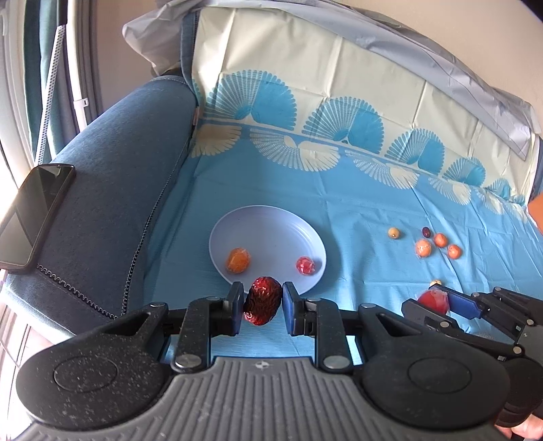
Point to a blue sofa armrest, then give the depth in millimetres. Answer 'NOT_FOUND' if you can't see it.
(112, 189), 294 millimeters
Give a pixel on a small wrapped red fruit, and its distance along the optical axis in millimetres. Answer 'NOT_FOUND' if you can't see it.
(305, 265), 400 millimeters
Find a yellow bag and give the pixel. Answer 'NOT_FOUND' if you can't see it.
NOT_FOUND
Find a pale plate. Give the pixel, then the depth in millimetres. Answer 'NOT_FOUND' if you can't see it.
(267, 223), 474 millimeters
